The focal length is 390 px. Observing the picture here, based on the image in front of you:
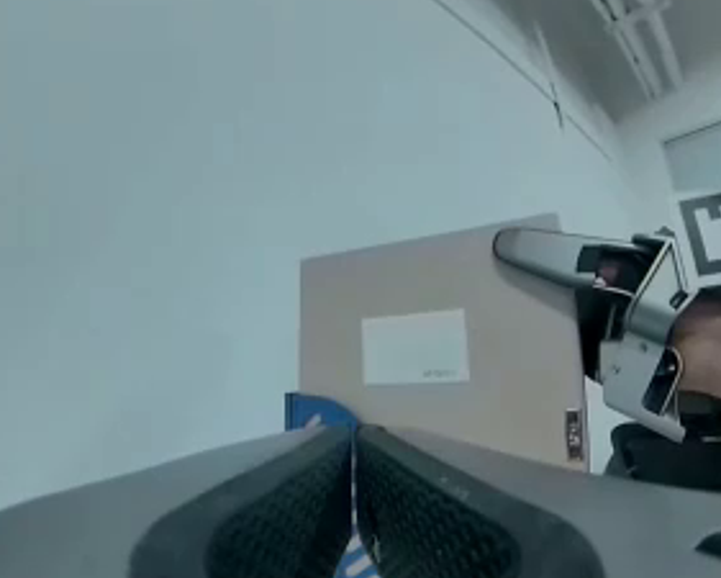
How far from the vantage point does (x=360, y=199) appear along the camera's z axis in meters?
0.676

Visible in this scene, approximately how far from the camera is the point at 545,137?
134.3 centimetres

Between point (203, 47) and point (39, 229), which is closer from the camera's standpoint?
point (39, 229)

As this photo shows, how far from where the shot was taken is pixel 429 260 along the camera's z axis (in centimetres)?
30.4

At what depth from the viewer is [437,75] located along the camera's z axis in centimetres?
91.5

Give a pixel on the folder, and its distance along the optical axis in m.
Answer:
(427, 348), 0.294 m

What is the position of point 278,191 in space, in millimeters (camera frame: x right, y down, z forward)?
(-126, -149, 570)

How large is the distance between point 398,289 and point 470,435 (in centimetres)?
12.3

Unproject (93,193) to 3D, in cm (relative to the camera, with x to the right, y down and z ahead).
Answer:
(-32.3, -11.0, 39.9)

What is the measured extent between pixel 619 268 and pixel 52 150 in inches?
22.77

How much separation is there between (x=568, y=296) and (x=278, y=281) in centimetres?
39.7

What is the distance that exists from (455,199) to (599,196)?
1.273m

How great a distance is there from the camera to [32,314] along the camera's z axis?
0.346 m

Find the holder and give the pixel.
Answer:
(316, 420)

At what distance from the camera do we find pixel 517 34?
1.480 meters

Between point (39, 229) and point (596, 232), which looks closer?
point (39, 229)

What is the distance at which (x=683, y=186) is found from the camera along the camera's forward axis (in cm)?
212.5

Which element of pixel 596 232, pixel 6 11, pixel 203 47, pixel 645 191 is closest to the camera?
pixel 6 11

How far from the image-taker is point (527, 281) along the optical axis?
27.3cm
